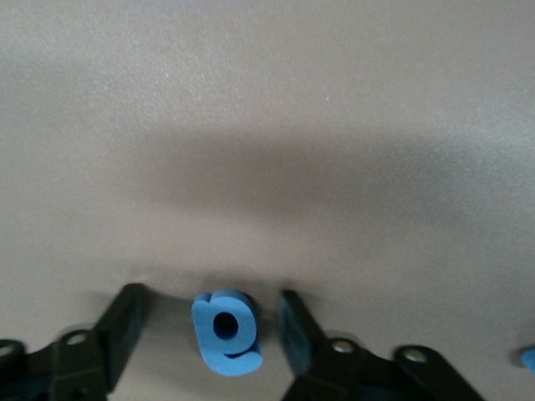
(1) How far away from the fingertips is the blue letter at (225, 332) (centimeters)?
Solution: 1.7 centimeters
